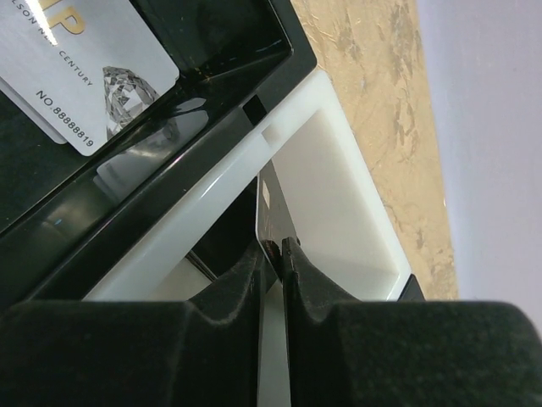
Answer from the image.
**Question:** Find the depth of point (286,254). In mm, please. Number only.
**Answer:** 122

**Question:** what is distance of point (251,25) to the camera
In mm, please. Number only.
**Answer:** 113

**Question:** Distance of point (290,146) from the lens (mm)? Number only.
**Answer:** 143

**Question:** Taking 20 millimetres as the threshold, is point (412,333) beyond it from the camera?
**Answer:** yes

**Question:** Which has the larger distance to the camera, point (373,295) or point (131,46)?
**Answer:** point (373,295)

